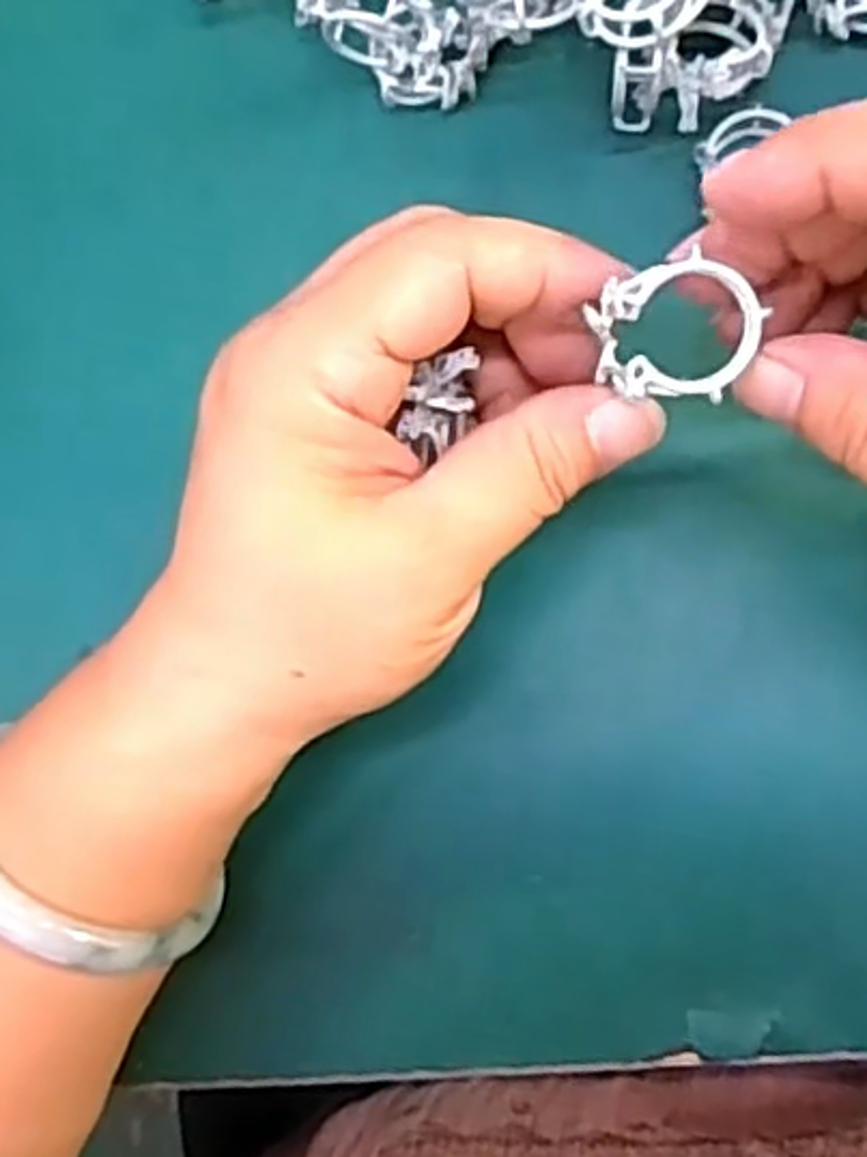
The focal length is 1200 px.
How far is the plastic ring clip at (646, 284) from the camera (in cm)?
22.2
